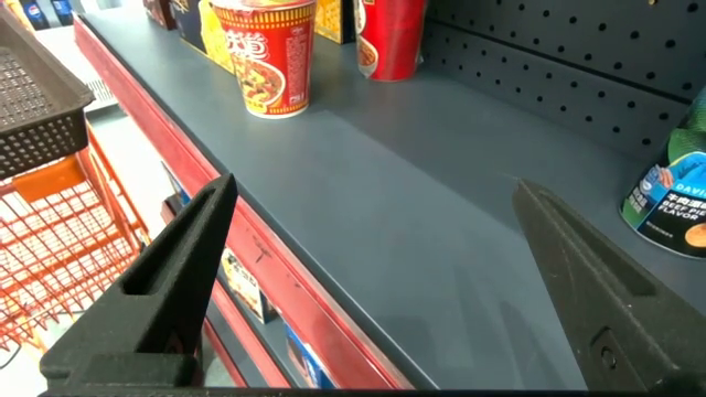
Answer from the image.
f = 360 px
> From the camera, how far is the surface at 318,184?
About 27.3 cm.
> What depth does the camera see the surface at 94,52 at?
About 49.0 cm.
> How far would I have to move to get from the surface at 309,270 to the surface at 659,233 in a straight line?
About 23.5 cm.
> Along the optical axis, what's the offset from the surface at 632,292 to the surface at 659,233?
About 16.3 cm.
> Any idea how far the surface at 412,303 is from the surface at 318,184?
About 11.2 cm.
